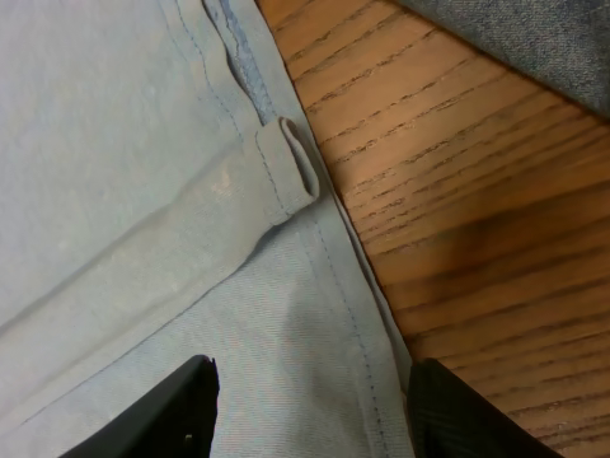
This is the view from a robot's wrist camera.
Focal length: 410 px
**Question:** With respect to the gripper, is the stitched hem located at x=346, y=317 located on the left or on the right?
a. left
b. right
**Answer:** b

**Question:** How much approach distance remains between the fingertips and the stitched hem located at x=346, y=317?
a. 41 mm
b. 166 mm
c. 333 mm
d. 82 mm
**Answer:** a

